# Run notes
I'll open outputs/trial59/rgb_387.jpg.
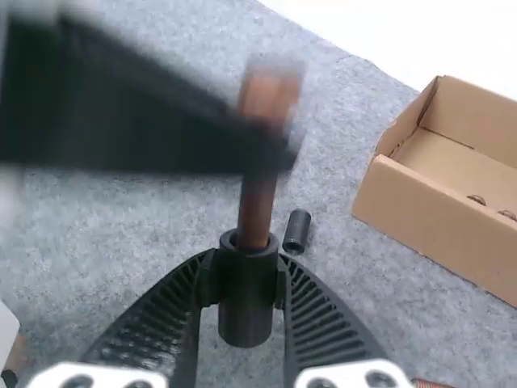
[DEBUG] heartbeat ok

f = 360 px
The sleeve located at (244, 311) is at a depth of 11.7 cm.
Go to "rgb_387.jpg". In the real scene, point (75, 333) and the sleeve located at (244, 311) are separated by 16.4 cm, point to point.
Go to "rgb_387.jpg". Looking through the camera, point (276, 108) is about 9.0 cm away.
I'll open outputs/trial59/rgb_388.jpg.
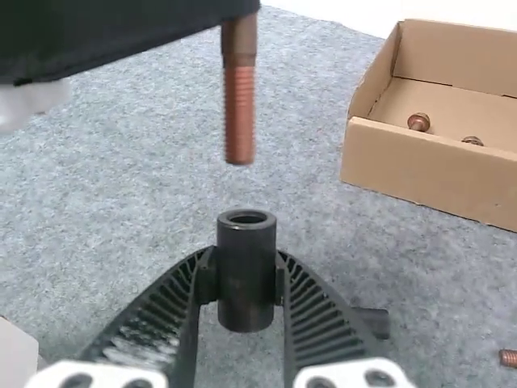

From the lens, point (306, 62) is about 45.6 cm away.
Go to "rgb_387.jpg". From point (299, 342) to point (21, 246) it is 25.3 cm.
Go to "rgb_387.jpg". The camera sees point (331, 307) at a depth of 9.6 cm.
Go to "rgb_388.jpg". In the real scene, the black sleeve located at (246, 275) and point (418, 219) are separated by 21.5 cm, point to point.
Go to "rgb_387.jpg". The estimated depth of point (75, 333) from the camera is 22.7 cm.
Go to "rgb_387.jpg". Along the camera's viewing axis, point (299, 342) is 8.5 cm out.
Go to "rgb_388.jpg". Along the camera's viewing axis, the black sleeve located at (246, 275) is 11.9 cm out.
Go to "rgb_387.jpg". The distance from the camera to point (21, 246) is 26.1 cm.
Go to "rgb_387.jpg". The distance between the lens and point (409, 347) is 25.0 cm.
